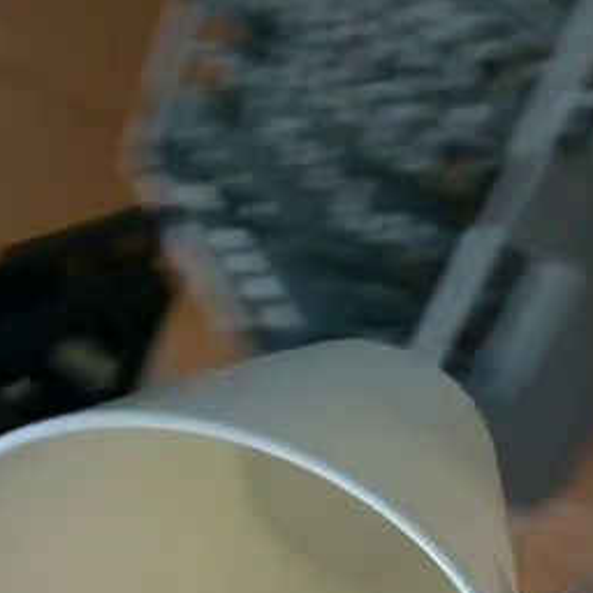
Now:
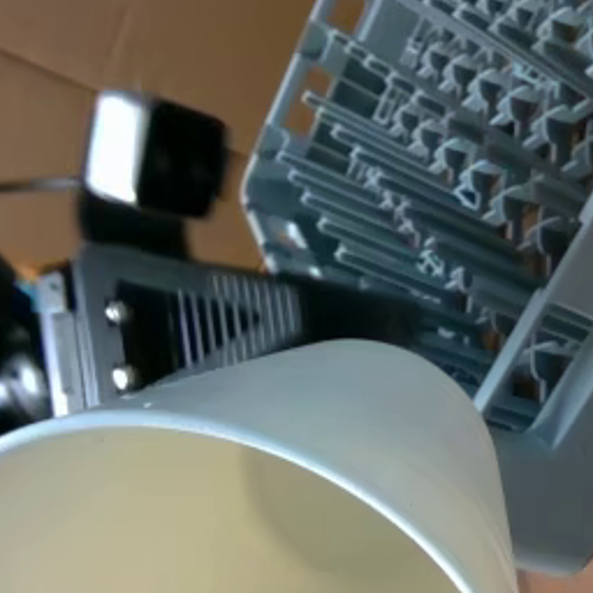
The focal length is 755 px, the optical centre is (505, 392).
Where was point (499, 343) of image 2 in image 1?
[428, 291]
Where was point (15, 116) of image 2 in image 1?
out of view
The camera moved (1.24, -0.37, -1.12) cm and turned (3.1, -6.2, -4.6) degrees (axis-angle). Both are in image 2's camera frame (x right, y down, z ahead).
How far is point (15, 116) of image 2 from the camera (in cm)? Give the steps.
In image 1: out of view, so can't triangulate
Depth ≈ 74.3 cm
